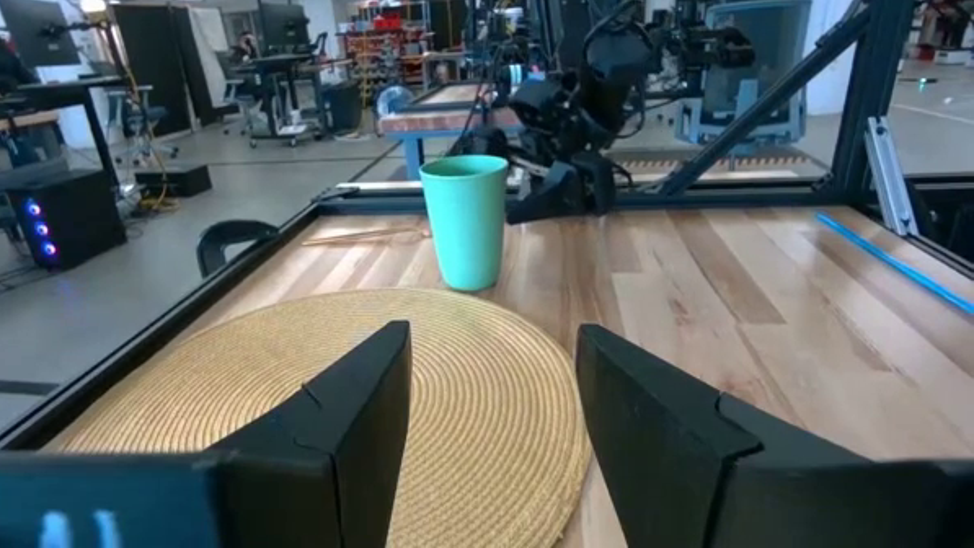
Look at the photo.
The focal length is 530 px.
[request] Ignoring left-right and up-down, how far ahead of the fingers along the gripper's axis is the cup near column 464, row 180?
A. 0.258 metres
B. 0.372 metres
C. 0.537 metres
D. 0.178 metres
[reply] B. 0.372 metres
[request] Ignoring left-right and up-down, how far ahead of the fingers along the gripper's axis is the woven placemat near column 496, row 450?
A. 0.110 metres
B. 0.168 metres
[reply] B. 0.168 metres
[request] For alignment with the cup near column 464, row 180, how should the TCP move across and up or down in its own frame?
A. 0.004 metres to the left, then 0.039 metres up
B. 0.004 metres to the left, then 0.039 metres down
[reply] B. 0.004 metres to the left, then 0.039 metres down
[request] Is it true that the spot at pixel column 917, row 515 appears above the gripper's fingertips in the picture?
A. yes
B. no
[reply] B. no
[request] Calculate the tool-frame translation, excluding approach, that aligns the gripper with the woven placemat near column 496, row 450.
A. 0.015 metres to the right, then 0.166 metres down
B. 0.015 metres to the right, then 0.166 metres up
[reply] A. 0.015 metres to the right, then 0.166 metres down
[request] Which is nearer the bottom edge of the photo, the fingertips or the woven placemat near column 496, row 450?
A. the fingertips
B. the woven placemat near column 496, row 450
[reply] B. the woven placemat near column 496, row 450
